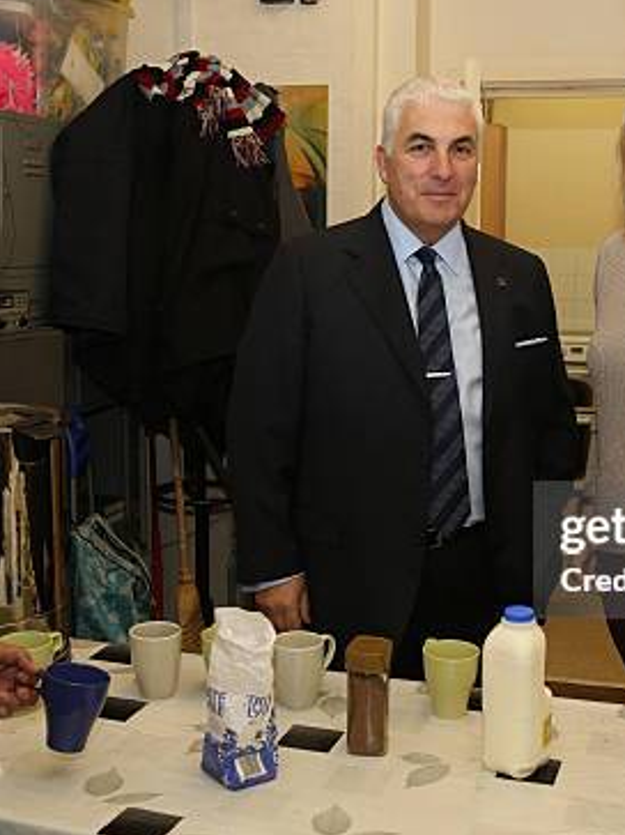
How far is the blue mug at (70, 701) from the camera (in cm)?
142.1
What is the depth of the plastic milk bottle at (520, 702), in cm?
143.7
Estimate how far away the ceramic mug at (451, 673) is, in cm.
160.3
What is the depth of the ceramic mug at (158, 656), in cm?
166.0
